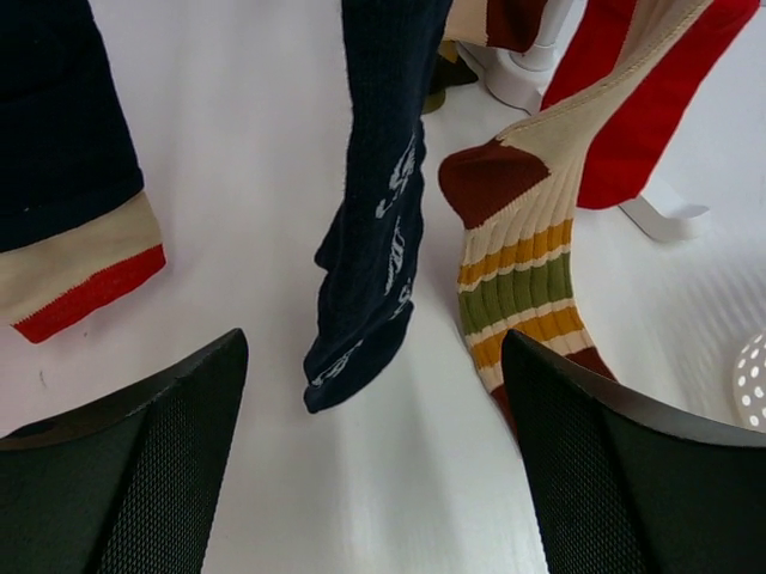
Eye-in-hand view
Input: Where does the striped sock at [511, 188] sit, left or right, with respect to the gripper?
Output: right
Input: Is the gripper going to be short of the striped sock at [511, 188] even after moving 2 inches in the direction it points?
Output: Yes.
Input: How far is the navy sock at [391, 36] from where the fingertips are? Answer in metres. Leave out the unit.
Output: 0.096
